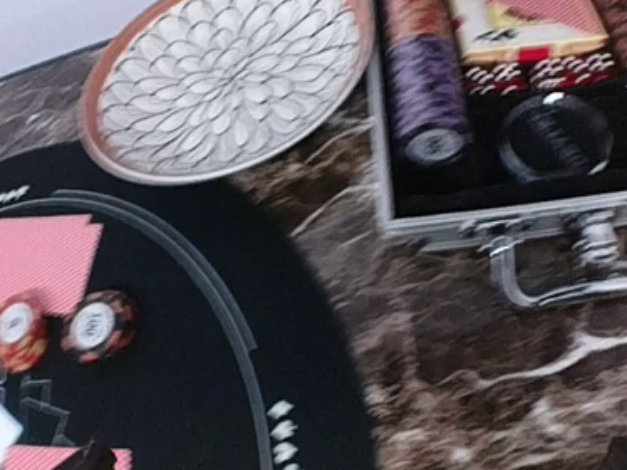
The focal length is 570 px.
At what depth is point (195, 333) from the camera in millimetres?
305

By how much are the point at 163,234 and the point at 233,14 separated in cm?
18.5

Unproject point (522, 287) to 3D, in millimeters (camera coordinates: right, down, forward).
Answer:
(104, 27, 274)

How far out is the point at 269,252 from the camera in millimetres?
320

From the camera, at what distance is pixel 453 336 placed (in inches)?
10.64

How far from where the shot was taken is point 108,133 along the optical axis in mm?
368

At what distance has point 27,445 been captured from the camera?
293mm

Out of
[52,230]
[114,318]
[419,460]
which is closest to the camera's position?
[419,460]

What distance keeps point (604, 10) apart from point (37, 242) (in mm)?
406

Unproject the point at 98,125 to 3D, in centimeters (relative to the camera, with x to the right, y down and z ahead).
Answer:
(-14.8, -7.3, 36.9)

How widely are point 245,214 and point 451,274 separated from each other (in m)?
0.125

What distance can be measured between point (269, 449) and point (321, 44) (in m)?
0.262

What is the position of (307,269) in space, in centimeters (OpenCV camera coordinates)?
(-0.3, 1.8, 30.8)

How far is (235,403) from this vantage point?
10.98 inches

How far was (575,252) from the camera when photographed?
270mm

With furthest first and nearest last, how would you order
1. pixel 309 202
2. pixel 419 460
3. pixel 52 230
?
1. pixel 52 230
2. pixel 309 202
3. pixel 419 460

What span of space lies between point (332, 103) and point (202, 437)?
19.8cm

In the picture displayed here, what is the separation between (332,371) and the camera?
0.276 meters

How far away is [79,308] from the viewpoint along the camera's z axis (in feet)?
1.030

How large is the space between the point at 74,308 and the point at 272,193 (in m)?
0.136

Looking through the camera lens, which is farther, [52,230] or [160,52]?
[160,52]

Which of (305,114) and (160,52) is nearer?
(305,114)
